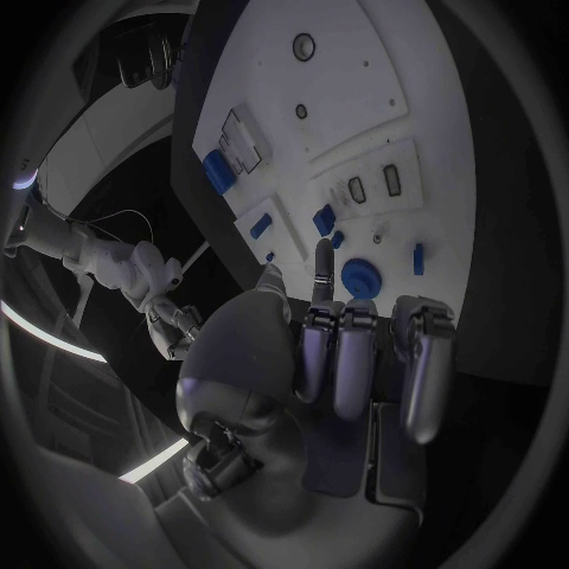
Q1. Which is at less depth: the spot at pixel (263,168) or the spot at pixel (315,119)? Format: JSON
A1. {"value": "spot at pixel (315,119)"}

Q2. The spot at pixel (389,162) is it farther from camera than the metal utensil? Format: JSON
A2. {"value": null}

